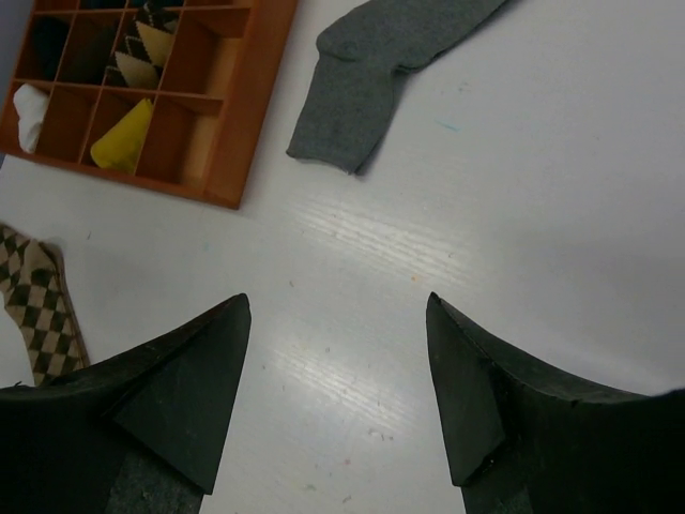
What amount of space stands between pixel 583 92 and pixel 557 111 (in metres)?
0.021

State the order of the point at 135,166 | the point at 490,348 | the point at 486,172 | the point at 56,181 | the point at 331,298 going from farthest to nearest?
the point at 56,181 > the point at 135,166 > the point at 331,298 > the point at 486,172 > the point at 490,348

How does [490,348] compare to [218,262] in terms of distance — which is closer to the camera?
[490,348]

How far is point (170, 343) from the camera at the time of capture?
9.8cm

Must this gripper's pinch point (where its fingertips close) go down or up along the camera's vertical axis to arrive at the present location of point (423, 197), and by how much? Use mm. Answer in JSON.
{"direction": "up", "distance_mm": 63}

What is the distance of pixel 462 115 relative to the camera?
324mm

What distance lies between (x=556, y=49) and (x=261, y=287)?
29.9cm

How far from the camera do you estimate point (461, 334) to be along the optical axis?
0.343 feet

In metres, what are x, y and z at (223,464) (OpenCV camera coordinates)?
(-0.113, 0.184, 0.368)

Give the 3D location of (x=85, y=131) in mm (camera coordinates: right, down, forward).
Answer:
(-317, -147, 497)

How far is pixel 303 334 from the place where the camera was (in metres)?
0.354

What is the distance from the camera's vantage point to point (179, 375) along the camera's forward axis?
0.089 m

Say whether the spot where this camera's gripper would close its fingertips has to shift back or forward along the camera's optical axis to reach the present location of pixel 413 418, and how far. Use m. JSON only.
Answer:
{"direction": "forward", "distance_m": 0.160}

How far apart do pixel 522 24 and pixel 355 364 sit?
290 millimetres

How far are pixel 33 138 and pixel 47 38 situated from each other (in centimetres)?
12.9

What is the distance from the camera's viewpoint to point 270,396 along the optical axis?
1.175ft

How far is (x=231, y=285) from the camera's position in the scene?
15.35 inches

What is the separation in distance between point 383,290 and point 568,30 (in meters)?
0.233

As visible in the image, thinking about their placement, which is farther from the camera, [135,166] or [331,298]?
[135,166]

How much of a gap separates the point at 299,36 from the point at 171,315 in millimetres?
296

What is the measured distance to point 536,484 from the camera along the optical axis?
6.4 centimetres

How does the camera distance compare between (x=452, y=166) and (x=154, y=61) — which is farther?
(x=154, y=61)

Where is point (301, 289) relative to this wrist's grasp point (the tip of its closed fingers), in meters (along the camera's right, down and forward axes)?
(-0.037, 0.011, 0.211)

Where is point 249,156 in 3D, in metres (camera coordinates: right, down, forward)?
(-0.095, -0.091, 0.393)

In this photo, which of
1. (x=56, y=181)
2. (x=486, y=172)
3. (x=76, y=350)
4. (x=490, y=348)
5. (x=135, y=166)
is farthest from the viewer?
(x=56, y=181)

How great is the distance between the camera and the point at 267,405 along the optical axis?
1.177 ft

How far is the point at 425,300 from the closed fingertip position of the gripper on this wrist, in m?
0.179
